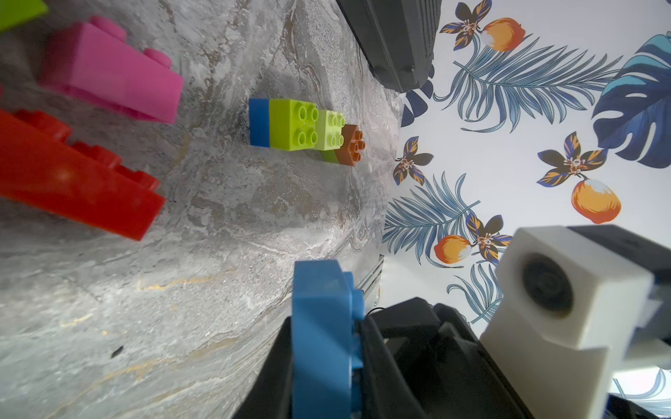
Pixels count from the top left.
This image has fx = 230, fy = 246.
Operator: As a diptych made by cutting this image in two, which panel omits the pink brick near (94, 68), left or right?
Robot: right
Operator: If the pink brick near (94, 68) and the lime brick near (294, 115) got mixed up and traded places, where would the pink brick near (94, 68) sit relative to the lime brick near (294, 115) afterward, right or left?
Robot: right
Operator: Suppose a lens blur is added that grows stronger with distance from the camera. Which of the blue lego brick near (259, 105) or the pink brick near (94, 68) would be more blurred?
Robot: the blue lego brick
